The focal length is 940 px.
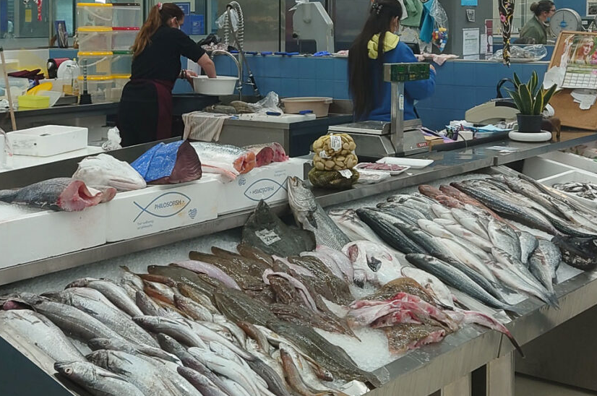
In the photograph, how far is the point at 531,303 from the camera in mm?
3308

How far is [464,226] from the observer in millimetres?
3790

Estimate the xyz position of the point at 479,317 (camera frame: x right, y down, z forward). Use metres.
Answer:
(0.59, 0.39, 3.05)

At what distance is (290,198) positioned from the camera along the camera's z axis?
3.43 metres

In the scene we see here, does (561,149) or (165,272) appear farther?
(561,149)

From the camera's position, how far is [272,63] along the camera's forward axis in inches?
305

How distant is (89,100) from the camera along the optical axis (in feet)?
24.5

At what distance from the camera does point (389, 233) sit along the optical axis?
356 centimetres

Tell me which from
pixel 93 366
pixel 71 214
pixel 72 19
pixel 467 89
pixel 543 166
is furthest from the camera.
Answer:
pixel 72 19

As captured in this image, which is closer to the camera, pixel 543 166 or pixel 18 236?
pixel 18 236

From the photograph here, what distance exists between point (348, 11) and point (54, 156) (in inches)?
248

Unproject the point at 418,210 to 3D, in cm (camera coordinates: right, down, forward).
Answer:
(49, 5, 382)

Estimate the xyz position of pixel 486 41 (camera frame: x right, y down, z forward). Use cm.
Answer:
(152, -127, 762)

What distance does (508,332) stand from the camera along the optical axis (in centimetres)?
306

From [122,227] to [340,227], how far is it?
1.05 m

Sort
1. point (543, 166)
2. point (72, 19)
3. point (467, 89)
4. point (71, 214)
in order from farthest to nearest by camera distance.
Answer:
1. point (72, 19)
2. point (467, 89)
3. point (543, 166)
4. point (71, 214)

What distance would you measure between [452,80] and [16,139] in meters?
3.11

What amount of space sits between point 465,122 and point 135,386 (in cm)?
404

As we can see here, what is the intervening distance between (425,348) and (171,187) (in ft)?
3.07

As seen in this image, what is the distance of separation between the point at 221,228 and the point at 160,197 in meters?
0.34

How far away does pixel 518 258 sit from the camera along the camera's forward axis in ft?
11.8

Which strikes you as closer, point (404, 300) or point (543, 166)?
point (404, 300)

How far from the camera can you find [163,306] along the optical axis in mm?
2608
